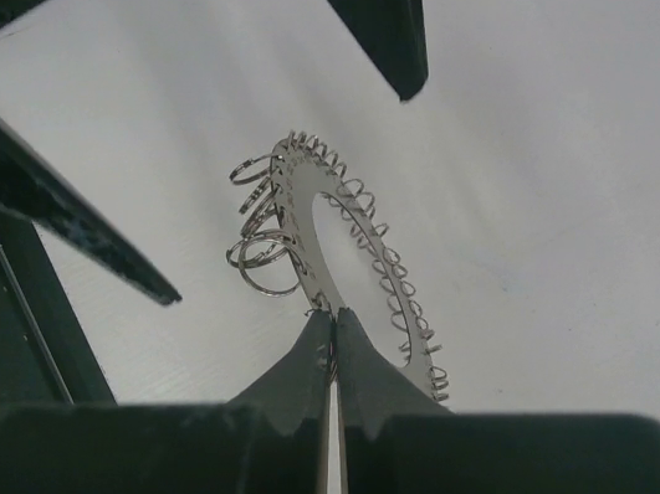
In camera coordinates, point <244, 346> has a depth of 36.2 centimetres.
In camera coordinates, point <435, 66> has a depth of 39.7 centimetres.
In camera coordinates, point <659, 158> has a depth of 39.0 centimetres.
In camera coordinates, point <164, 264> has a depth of 36.9 centimetres.
